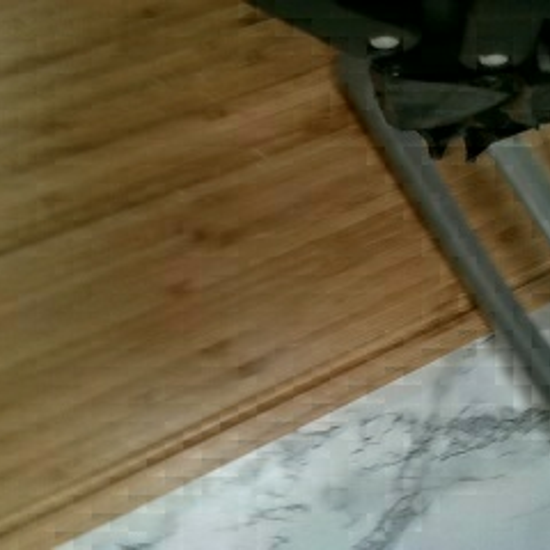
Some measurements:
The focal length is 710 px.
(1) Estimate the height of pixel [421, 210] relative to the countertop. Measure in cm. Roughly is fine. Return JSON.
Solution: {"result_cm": 2}
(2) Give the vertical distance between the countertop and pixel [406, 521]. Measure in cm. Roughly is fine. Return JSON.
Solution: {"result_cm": 0}
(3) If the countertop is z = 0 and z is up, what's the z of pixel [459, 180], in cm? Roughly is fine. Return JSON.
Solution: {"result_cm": 2}
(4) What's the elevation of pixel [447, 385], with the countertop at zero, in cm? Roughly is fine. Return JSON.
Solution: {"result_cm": 0}
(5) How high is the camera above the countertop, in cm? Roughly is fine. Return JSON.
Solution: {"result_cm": 37}
